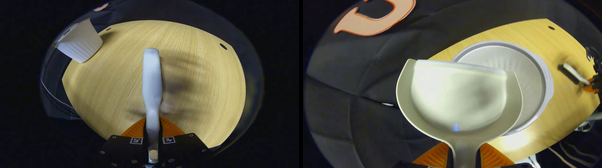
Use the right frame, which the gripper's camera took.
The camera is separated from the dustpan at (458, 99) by 15.8 cm.
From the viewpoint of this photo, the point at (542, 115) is 30.8 cm away.
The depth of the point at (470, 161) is 8.1 cm.
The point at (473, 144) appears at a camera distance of 9.8 cm.
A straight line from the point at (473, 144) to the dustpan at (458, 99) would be 7.9 cm long.
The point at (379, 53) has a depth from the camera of 35.4 cm.
